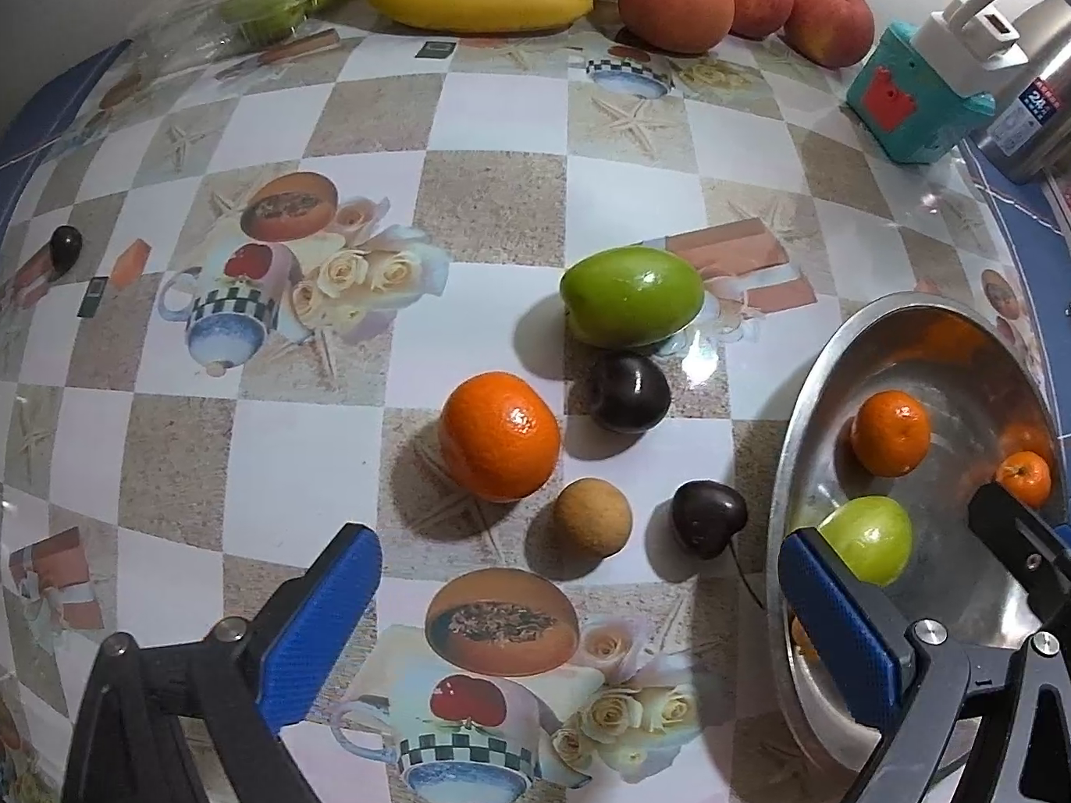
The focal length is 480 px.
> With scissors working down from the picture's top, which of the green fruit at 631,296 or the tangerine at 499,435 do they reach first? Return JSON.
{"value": "the green fruit"}
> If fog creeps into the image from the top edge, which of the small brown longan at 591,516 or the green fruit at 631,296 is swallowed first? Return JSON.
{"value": "the green fruit"}
